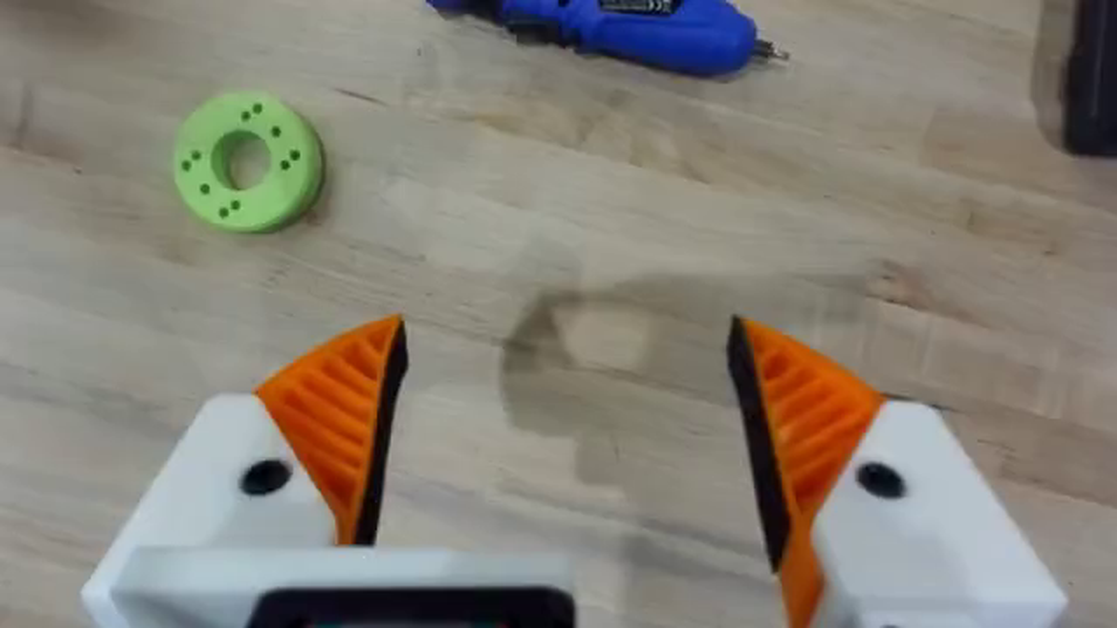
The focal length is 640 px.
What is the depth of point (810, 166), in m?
0.417
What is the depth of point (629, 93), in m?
0.419
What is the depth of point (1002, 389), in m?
0.414
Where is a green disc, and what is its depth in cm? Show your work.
Pixel: (241, 116)
Endpoints: (175, 162), (322, 162)
Size in the image = 322 - 175 = 147 px
Actual size ≈ 9.2 cm
Distance = focal length · actual size / size in the image = 640 · 9.2 / 147 = 40.1 cm
